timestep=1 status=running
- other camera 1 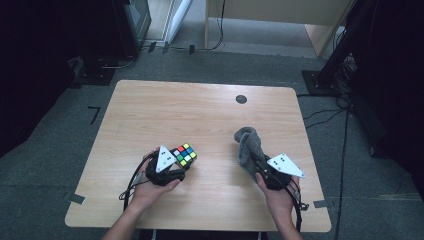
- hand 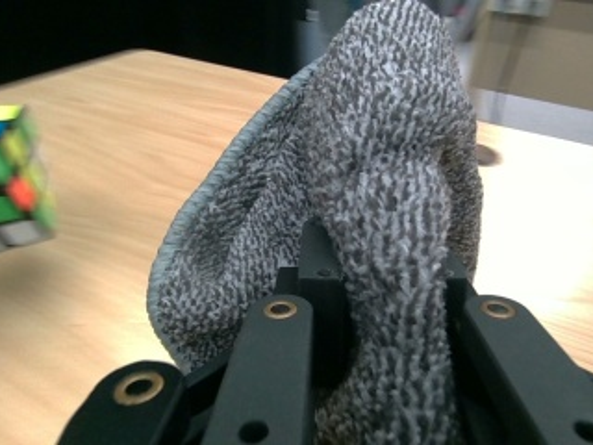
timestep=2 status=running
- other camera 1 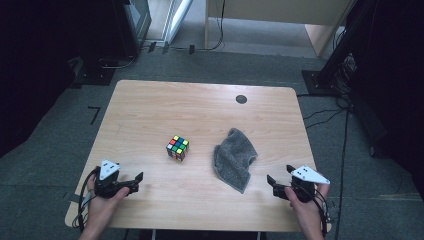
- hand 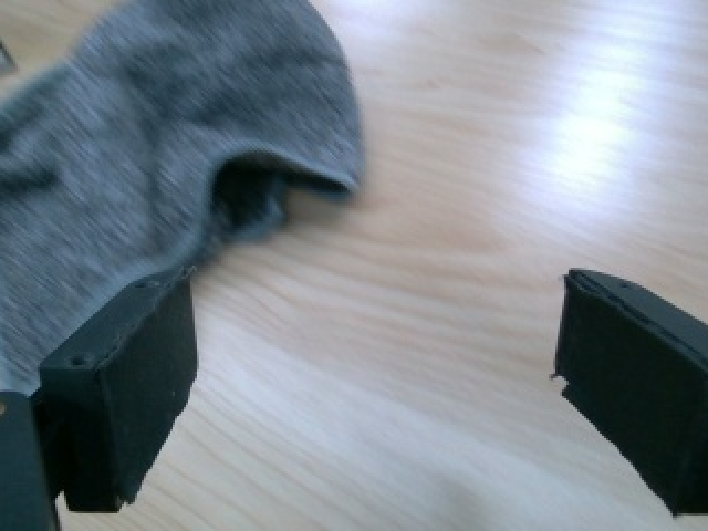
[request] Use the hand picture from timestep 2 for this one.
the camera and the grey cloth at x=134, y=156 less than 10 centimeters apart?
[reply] nope
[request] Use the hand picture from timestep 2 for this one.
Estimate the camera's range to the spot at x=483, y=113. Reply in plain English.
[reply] Estimated at 25.5 centimeters.
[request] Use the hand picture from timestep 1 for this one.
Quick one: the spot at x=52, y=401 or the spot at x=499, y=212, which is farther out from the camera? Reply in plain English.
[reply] The spot at x=499, y=212.
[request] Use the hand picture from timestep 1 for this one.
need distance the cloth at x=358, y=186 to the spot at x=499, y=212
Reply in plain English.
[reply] Looks like 27.5 centimeters.
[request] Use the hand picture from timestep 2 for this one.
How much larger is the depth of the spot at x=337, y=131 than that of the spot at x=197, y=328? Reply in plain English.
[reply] by 4.2 centimeters
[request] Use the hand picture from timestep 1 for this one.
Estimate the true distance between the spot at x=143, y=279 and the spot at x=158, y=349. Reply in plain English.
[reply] roughly 5.7 centimeters
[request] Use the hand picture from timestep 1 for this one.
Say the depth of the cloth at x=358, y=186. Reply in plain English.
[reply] Approximately 8.1 centimeters.
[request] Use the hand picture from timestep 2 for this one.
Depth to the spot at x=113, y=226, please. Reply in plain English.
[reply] 17.9 centimeters, roughly.
